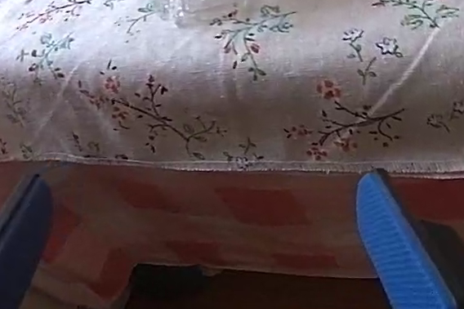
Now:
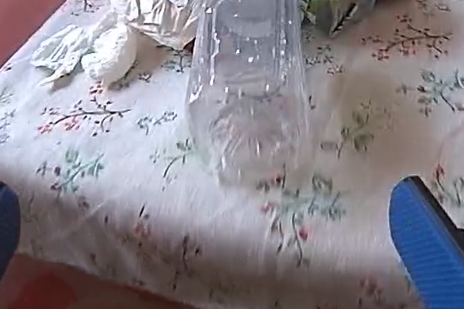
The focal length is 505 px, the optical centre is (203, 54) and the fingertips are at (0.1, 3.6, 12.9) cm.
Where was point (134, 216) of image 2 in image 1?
[103, 71]
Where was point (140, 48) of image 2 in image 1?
out of view
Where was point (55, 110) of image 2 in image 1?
[31, 13]
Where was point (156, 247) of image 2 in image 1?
[127, 99]
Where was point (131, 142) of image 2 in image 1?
[97, 17]
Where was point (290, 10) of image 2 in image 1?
out of view
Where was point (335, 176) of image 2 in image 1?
[281, 3]
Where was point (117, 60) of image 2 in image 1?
out of view
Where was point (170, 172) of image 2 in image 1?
[133, 29]
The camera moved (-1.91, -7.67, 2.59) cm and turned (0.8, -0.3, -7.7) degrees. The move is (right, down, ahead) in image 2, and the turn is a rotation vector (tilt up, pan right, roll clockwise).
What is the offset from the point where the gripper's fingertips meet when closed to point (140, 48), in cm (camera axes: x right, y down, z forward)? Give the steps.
Same point in image 1: out of view, so can't triangulate
Estimated depth ≈ 35.6 cm
Right of the camera = (x − centre x) × depth / focal length = (140 − 203) × 35.6 / 505 = -4.4 cm
Down from the camera = (y − centre y) × depth / focal length = (48 − 54) × 35.6 / 505 = -0.4 cm
Offset = (right, down, depth) − fingertips = (-4.4, -0.4, 35.6) − (0.1, 3.6, 12.9) = (-4.5, -4.0, 22.7) cm
Between the fingers? no
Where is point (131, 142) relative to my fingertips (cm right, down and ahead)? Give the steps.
Same point in image 1: (97, 17)
Lens distortion: small
Without the rotation = (97, 17) rotated by (-0.8, 0.3, 7.7) degrees = (105, 10)
Disparity in y = 10 − 142 = -132 px
Pixels from centre = 10 − 54 = -44 px
Depth = (focal length × move down − pixels from centre × move ahead) / disparity = (505 × (-7.67) − (-44) × 2.59) / (-132) = (-3873.35 − (-113.96)) / (-132) = -3759.39 / (-132) = 28.5 cm
Right of the camera ≈ -4.2 cm
Down from the camera ≈ 5.1 cm
Offset = (right, down, depth) − fingertips = (-4.2, 5.1, 28.5) − (0.1, 3.6, 12.9) = (-4.3, 1.5, 15.6) cm
Between the fingers? no
